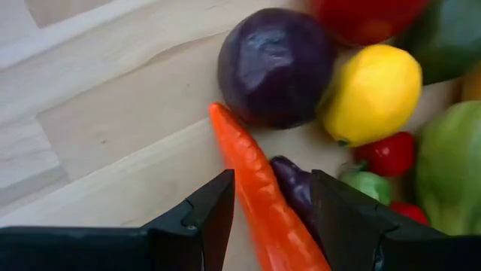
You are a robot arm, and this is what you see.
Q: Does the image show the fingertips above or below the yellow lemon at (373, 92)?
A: The fingertips appear below the yellow lemon at (373, 92) in the image.
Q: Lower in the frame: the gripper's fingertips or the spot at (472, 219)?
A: The spot at (472, 219) is lower in the frame.
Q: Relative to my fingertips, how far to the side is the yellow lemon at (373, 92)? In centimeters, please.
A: For the yellow lemon at (373, 92): 6 centimeters right.
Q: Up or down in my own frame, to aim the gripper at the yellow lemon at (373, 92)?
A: Shift up.
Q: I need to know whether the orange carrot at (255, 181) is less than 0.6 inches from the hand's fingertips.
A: no
